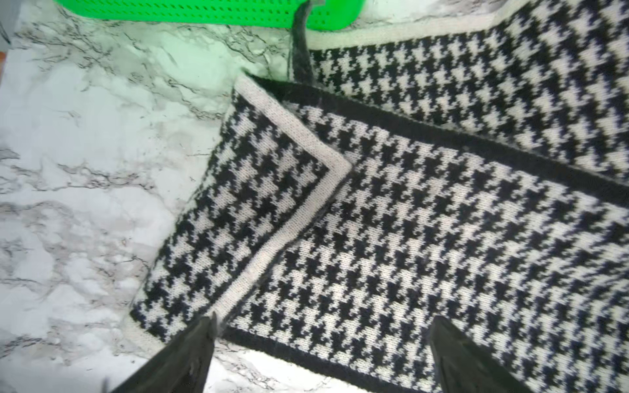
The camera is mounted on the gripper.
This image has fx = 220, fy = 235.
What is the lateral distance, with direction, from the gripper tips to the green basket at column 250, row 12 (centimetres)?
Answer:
6 centimetres to the left, roughly.
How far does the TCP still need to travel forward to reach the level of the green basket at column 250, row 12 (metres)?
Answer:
0.19 metres forward.
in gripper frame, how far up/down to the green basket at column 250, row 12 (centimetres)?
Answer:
Move 14 centimetres up.
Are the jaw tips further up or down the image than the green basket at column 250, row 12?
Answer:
In the image, the jaw tips appear further down.
